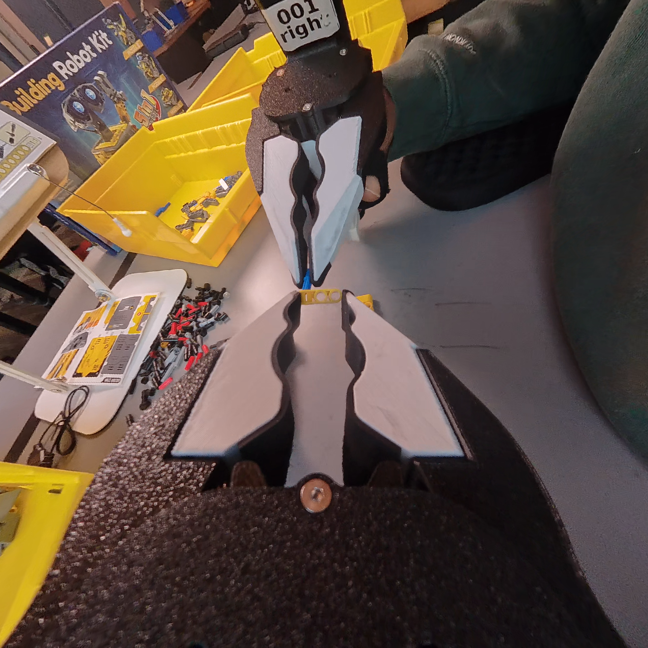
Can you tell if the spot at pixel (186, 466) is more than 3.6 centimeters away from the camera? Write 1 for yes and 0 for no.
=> 1
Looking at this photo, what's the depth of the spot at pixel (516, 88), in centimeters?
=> about 22.7 centimeters
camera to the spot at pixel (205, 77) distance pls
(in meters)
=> about 0.703 meters
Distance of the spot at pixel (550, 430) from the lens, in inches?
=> about 6.1 inches
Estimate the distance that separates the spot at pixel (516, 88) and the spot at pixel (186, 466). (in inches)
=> about 13.4 inches
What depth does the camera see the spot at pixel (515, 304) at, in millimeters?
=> about 197 millimeters
